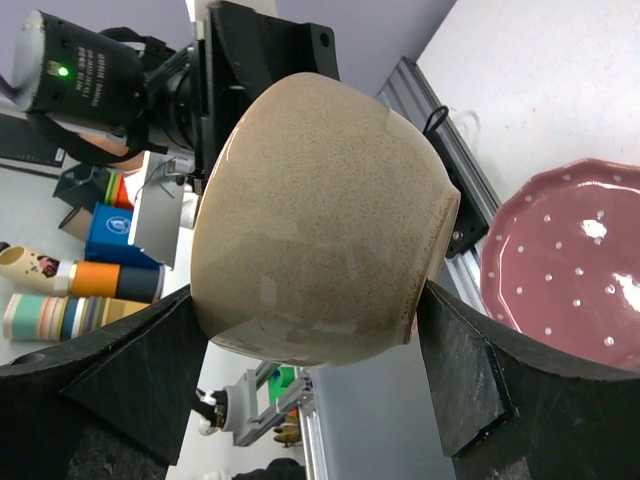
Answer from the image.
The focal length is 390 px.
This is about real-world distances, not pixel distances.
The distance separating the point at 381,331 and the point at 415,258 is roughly 2.6 cm.
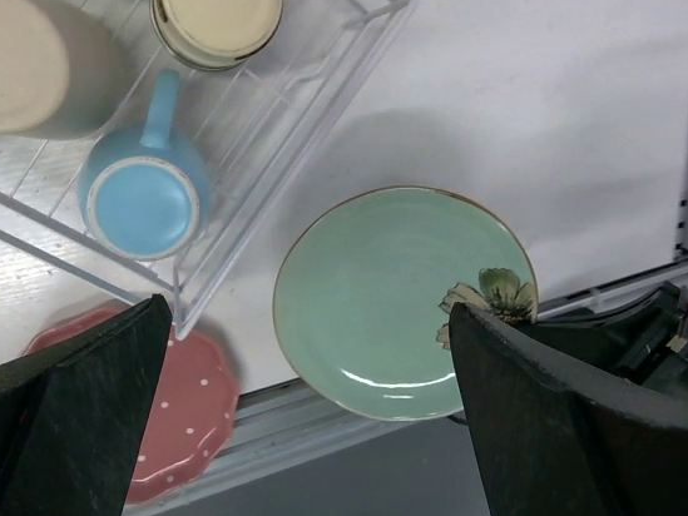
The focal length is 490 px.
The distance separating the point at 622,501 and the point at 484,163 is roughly 46.2 cm.
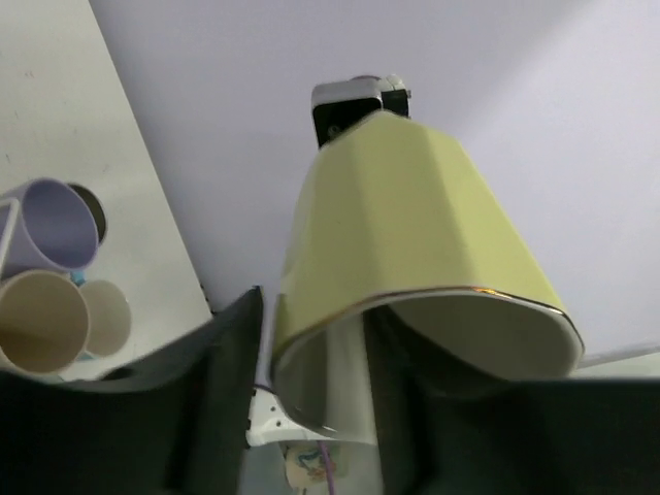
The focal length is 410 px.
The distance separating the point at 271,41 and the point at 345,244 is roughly 66.0 cm.
